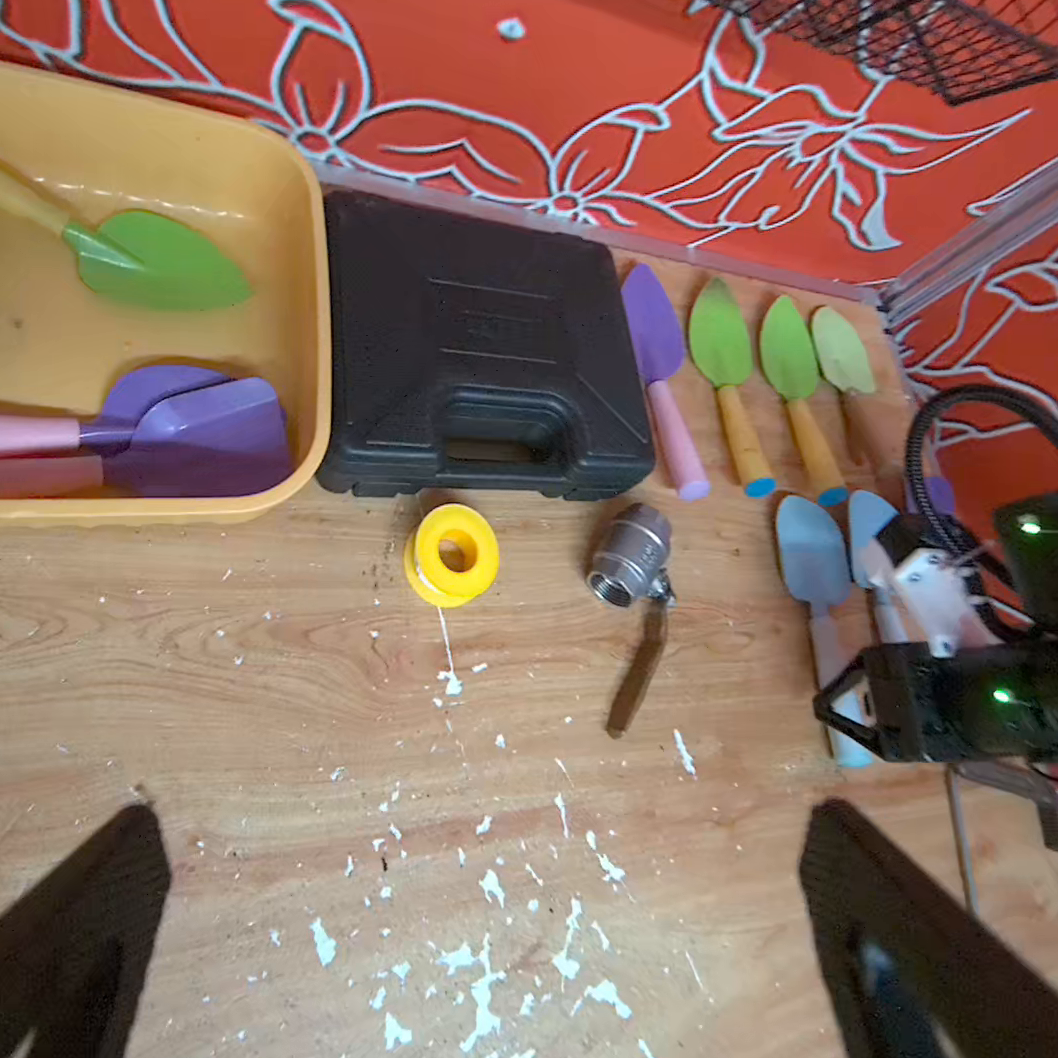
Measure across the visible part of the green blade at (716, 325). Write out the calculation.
Physical span ≈ 9.9 cm
Opposite edges: (709, 282), (726, 385)
Span in pixels = √((726 − 709)² + (385 − 282)²) = 104 px
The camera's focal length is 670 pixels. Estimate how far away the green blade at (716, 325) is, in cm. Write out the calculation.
Distance from the camera = focal length × physical span / span in pixels = 670 × 9.9 / 104 = 63.8 cm
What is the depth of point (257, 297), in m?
0.46
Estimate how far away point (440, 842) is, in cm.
38.4
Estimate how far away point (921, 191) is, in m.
0.68
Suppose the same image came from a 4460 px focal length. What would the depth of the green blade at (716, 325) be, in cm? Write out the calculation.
Distance from the camera = focal length × physical span / span in pixels = 4460 × 9.9 / 104 = 424.6 cm
